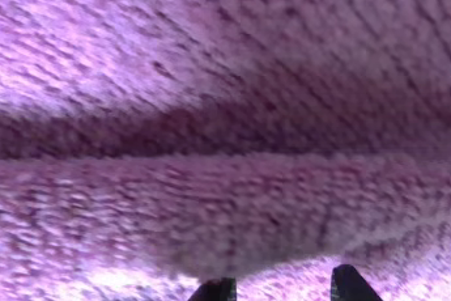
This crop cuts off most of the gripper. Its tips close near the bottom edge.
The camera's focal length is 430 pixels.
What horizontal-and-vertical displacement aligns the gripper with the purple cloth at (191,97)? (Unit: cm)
2 centimetres to the left, 4 centimetres up
